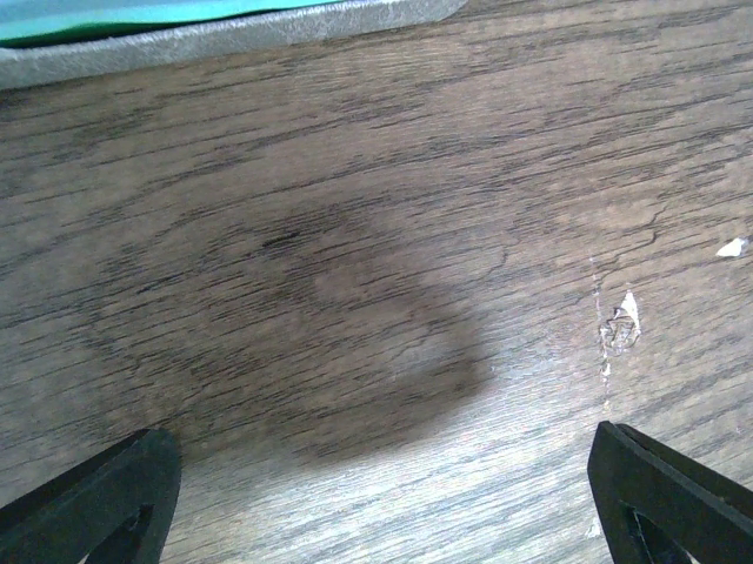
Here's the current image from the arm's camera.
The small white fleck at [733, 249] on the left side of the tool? No.
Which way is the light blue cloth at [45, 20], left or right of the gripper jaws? Left.
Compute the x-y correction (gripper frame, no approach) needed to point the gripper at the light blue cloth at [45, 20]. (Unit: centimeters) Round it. Left: 5 cm; up: 8 cm.
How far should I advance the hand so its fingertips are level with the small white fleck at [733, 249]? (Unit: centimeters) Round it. 5 cm.
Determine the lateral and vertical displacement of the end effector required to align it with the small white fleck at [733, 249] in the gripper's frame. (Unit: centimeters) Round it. Right: 10 cm; up: 3 cm.
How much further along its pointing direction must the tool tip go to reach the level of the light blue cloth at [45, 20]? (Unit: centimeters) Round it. 1 cm.
